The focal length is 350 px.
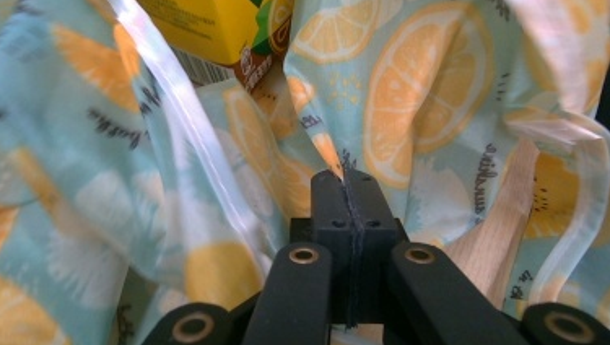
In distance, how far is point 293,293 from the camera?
6.2cm

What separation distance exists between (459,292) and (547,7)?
77 millimetres

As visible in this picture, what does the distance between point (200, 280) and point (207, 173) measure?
0.03m

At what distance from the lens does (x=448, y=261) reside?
0.07 meters

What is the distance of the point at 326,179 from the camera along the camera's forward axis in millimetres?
109

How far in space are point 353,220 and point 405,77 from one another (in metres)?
0.07

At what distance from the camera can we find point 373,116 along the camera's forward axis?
118 millimetres

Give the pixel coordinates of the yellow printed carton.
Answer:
(204, 21)

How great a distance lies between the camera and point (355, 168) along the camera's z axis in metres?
0.11

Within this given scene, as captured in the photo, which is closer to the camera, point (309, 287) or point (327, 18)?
point (309, 287)

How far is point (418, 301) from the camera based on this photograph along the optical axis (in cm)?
5.9

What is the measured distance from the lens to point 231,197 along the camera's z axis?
89mm

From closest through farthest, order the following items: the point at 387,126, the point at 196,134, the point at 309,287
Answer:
1. the point at 309,287
2. the point at 196,134
3. the point at 387,126

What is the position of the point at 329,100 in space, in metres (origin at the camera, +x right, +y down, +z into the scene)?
(0.008, -0.023, 0.114)

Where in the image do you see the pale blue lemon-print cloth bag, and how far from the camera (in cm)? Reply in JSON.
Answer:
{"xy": [413, 88], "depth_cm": 13.2}

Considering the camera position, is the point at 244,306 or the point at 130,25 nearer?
the point at 244,306

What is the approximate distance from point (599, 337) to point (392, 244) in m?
0.04

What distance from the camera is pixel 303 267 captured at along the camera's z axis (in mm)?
69

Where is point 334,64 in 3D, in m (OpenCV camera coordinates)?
(0.010, -0.036, 0.119)
